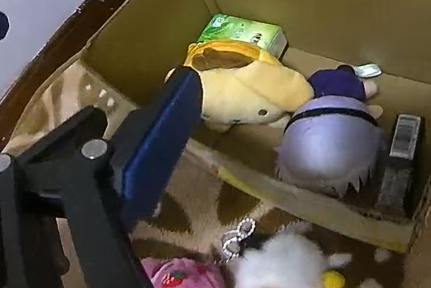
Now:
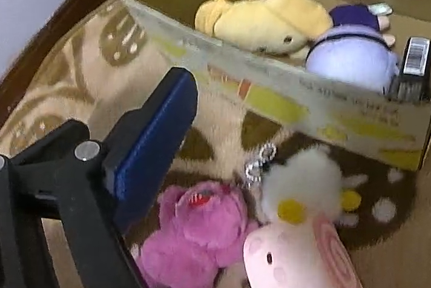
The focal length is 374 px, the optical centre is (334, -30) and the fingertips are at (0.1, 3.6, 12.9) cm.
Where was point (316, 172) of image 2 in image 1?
[294, 257]
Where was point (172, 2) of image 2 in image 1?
[140, 65]
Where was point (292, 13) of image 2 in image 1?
[266, 85]
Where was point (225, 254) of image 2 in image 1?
out of view
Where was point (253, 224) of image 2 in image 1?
out of view
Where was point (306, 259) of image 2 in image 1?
out of view
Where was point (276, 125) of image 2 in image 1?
[255, 200]
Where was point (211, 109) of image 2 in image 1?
[188, 176]
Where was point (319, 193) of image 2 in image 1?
[298, 279]
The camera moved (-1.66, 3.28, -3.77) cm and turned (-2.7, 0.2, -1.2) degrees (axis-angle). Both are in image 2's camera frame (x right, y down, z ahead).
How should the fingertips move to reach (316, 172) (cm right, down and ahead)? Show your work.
Same point in image 1: (294, 257)
Lens distortion: too large to triangulate
Depth ≈ 22.4 cm
Right of the camera ≈ -1.2 cm
Down from the camera ≈ 13.5 cm
Offset = (right, down, depth) − fingertips = (-1.2, 13.5, 22.4) − (0.1, 3.6, 12.9) = (-1.3, 9.9, 9.5) cm
If I closed now, would that point be between the fingertips? no
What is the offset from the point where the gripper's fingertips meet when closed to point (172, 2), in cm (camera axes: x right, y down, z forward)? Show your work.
Same point in image 1: (140, 65)
Lens distortion: too large to triangulate
Depth ≈ 31.6 cm
Right of the camera ≈ -14.7 cm
Down from the camera ≈ 3.0 cm
Offset = (right, down, depth) − fingertips = (-14.7, 3.0, 31.6) − (0.1, 3.6, 12.9) = (-14.8, -0.6, 18.7) cm
If I closed now, would that point be between the fingertips? no
